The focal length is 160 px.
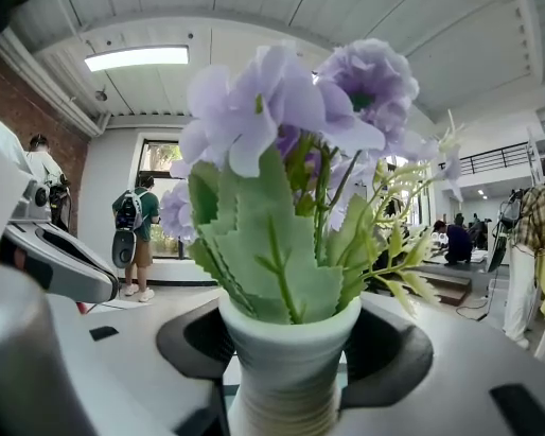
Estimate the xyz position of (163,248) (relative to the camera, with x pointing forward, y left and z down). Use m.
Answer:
(2.655, 1.966, 0.549)

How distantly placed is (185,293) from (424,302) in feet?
10.632

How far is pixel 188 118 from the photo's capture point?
243.8 cm

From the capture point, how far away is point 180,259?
2.691m

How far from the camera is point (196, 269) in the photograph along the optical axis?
2.452 metres

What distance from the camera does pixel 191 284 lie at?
2.418m

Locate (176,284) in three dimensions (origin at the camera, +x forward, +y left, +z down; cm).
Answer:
(237.4, 158.3, 107.6)

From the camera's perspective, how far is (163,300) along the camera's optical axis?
1.896 m

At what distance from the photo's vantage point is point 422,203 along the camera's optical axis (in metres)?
3.807

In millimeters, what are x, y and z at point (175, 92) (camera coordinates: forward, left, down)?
(1840, 1473, -1789)

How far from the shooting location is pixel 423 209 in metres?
3.796

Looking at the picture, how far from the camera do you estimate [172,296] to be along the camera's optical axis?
2025mm

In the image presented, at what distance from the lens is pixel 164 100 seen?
1.961m
